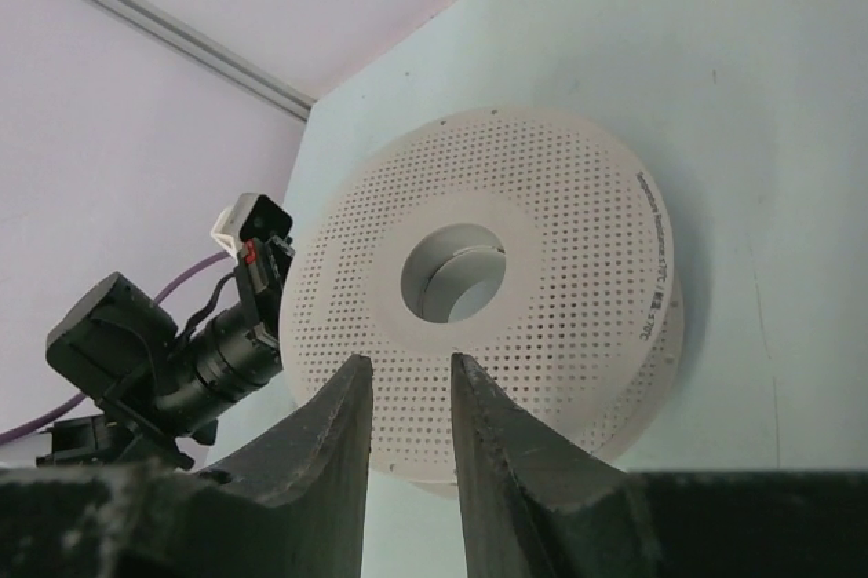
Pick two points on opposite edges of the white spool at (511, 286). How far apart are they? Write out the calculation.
Physical size: about 19.6 cm
Edge pixels: (281, 332), (671, 255)
Apparent size = sqrt((671 - 281)^2 + (332 - 255)^2) = 398 px
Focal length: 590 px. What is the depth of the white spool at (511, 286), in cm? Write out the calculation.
Depth = focal length * physical size / apparent size = 590 * 19.6 / 398 = 29.1 cm
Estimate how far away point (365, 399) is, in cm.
12.4
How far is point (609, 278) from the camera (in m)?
0.247
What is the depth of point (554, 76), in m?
0.463
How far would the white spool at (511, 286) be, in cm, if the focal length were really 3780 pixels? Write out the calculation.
Depth = focal length * physical size / apparent size = 3780 * 19.6 / 398 = 186.2 cm
